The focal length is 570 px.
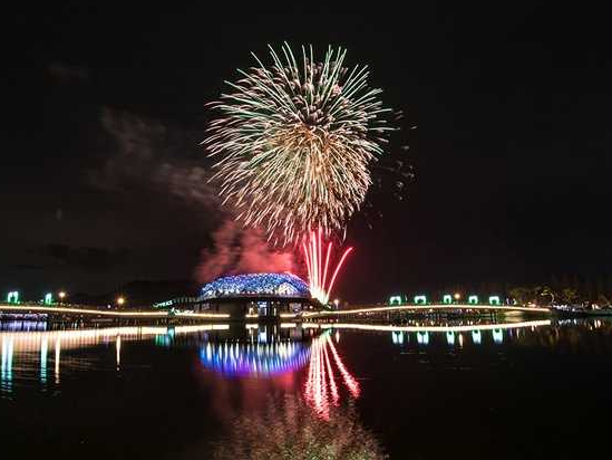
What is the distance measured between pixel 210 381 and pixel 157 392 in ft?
13.4

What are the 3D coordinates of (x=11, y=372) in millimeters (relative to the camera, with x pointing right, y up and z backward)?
(-16271, -7898, -30954)

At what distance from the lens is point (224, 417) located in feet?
60.3

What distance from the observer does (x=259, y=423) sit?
56.2 feet

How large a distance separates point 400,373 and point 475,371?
4.64m

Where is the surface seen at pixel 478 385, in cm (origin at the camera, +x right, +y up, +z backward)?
(794, -719, -2657)

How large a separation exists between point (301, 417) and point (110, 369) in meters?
19.4

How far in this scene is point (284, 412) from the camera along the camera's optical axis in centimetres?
1902

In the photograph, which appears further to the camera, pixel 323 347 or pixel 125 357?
pixel 323 347

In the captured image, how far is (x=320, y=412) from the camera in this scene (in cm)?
1905

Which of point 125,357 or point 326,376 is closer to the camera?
point 326,376

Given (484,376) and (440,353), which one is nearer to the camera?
(484,376)

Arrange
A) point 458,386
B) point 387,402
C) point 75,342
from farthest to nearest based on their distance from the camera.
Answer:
point 75,342 > point 458,386 > point 387,402

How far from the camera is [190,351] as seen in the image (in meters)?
49.2

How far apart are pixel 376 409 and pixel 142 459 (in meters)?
9.19

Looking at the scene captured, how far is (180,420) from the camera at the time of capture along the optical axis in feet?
59.0

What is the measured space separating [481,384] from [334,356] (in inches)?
658

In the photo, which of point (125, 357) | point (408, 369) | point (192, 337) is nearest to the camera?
point (408, 369)

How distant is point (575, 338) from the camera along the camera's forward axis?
65.7 meters

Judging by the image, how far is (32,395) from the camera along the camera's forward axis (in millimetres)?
22647

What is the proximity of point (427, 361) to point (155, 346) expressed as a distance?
2832 cm

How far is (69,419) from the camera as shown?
17938 millimetres

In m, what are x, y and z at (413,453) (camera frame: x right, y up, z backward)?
(2.60, -5.47, -14.04)
